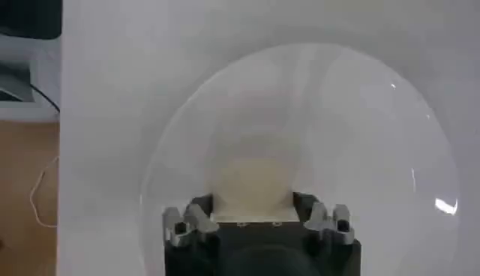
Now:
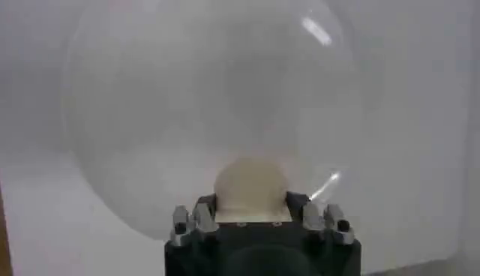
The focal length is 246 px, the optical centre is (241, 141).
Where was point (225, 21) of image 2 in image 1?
[318, 116]
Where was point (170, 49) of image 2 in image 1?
[257, 144]
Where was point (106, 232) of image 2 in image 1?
out of view
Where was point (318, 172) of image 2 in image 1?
out of view
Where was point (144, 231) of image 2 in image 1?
out of view
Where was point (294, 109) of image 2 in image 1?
[380, 212]
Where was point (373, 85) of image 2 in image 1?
[465, 186]
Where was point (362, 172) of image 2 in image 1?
out of view
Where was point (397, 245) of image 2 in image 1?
out of view
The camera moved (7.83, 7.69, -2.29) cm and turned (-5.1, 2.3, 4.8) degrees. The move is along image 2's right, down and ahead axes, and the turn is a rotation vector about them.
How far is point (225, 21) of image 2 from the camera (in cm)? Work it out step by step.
Same point in image 1: (318, 116)
Lens distortion: small
Without the rotation = (318, 116) rotated by (5.1, -2.3, -4.8) degrees = (305, 88)
Disparity in x = 305 - 225 = 80 px
Pixels from centre = 305 - 241 = 64 px
Depth = (focal length * move right - pixels from centre * move ahead) / disparity = (246 * 7.83 - 64 * (-2.29)) / 80 = (1926.18 - (-146.56)) / 80 = 2072.74 / 80 = 25.9 cm
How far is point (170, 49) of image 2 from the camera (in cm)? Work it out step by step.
Same point in image 1: (257, 144)
Lens distortion: small
Without the rotation = (257, 144) rotated by (5.1, -2.3, -4.8) degrees = (246, 121)
Disparity in x = 246 - 170 = 76 px
Pixels from centre = 246 - 241 = 5 px
Depth = (focal length * move right - pixels from centre * move ahead) / disparity = (246 * 7.83 - 5 * (-2.29)) / 76 = (1926.18 - (-11.45)) / 76 = 1937.63 / 76 = 25.5 cm
